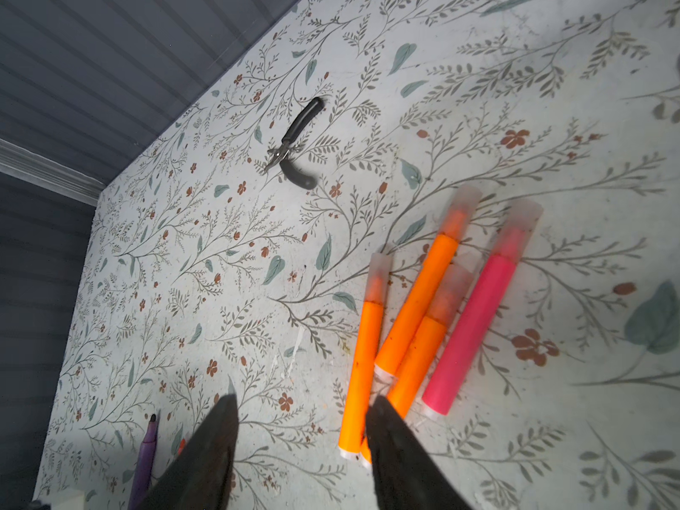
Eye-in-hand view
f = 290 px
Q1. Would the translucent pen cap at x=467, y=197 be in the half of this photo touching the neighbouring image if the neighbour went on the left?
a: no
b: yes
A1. a: no

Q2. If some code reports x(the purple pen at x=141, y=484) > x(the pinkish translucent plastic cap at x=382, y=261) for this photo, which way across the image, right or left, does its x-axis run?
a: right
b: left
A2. b: left

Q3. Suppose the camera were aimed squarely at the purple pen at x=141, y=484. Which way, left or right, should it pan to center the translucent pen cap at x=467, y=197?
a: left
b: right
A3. b: right

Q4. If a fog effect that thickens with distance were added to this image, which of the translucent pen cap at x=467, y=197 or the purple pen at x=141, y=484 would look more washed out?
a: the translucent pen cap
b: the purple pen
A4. b: the purple pen

